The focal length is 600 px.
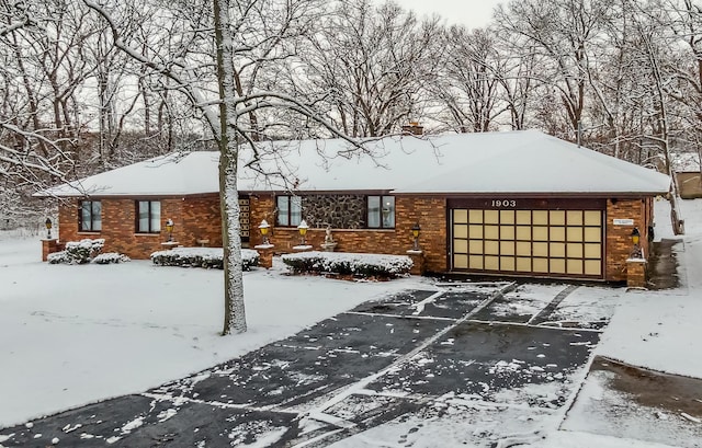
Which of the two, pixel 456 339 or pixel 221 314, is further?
pixel 221 314

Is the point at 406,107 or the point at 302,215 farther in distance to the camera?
the point at 406,107

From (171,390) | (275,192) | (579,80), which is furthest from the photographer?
(579,80)

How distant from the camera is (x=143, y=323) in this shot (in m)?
12.2

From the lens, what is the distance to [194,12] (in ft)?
39.5

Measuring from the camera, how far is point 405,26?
37.2 m

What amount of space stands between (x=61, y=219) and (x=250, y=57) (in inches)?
637

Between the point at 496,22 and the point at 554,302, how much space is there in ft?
88.2

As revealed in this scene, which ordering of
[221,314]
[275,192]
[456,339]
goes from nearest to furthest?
1. [456,339]
2. [221,314]
3. [275,192]

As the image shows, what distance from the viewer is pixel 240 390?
8.28 m

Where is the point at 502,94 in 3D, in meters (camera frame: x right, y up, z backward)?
(9.56, 8.15, -37.97)

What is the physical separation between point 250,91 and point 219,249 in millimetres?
6085

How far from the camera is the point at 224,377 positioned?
8.91 meters

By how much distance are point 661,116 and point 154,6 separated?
25705 mm

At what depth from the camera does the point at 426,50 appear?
3728 centimetres

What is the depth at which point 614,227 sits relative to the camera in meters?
16.4

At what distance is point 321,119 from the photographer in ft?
37.4

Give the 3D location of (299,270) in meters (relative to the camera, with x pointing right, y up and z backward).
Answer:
(-1.58, -1.43, -18.66)

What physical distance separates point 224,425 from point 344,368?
2.67m

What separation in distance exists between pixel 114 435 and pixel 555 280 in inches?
537

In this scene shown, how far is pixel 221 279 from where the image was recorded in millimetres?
17719

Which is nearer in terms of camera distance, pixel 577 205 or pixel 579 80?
pixel 577 205

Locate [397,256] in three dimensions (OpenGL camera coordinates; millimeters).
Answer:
(1385, -978, -17922)
